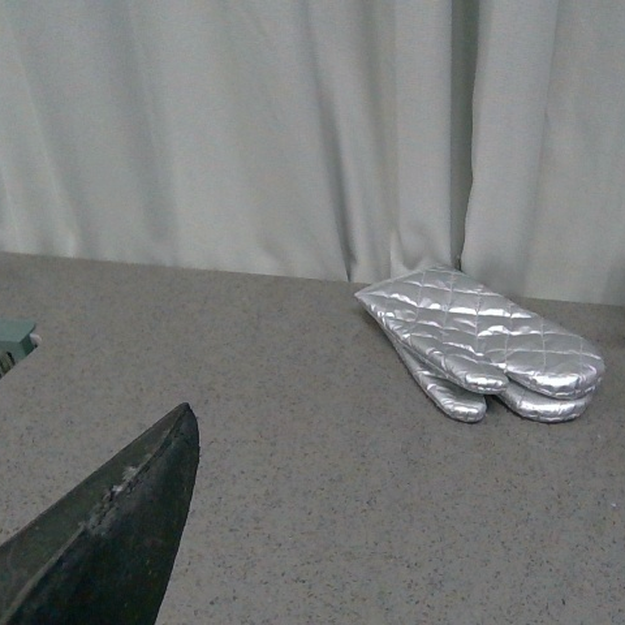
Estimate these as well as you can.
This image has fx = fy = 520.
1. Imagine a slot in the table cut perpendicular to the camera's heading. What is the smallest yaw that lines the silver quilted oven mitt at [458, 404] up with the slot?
~55°.
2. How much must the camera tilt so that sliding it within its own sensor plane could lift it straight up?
~32°.
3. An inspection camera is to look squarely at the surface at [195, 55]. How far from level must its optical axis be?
~1°.
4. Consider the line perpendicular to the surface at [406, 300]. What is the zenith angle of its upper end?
~8°.
